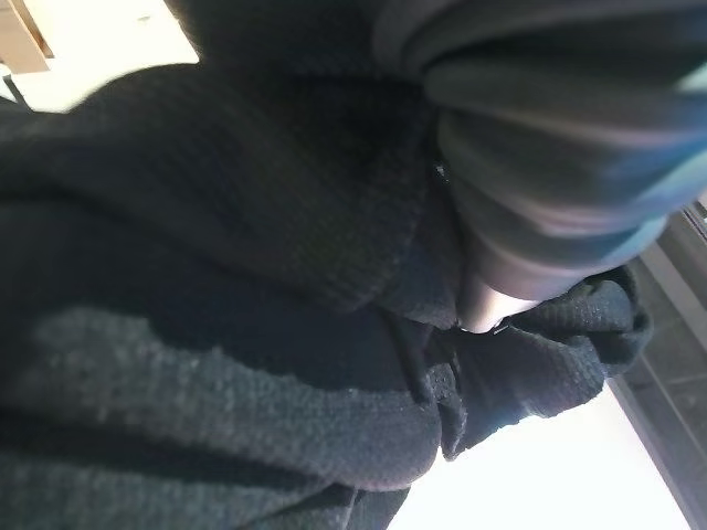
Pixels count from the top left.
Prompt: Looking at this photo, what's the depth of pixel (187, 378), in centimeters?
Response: It's 6.7 cm away.

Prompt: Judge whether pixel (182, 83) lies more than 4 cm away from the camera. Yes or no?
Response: Yes.

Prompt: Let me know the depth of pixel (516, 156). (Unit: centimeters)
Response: Depth: 5.9 cm.

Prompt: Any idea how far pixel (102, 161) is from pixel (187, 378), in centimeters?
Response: Somewhere around 4.4 cm.

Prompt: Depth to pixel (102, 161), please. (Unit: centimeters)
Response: 6.4 cm or so.

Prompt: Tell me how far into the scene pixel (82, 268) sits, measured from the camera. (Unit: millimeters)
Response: Roughly 63 mm from the viewpoint.

